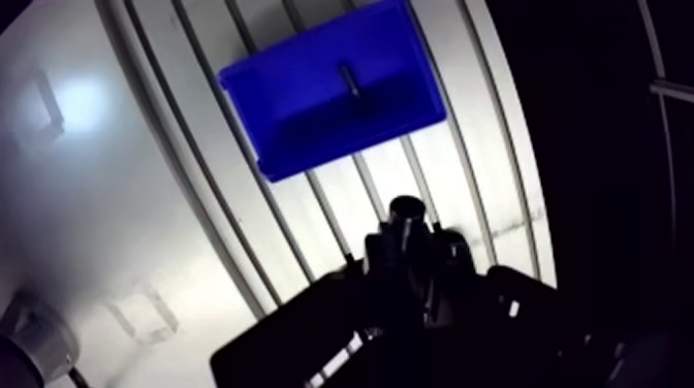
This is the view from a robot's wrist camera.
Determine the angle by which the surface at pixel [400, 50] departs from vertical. 87 degrees.
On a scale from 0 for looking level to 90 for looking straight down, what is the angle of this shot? 69 degrees.
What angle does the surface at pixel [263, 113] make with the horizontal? 59 degrees.
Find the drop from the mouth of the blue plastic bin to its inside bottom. 3 inches.
